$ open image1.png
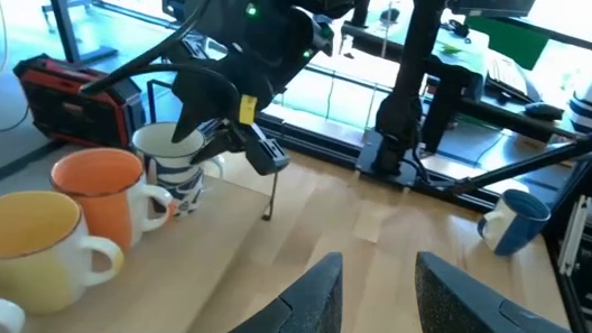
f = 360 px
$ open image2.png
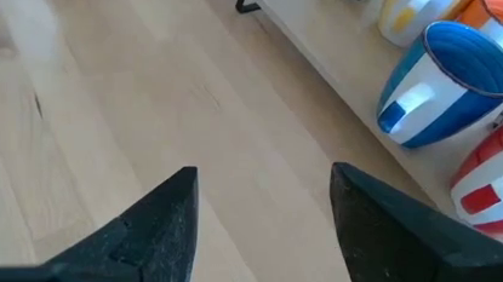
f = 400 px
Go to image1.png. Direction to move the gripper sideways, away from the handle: right.
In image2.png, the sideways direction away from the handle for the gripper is left.
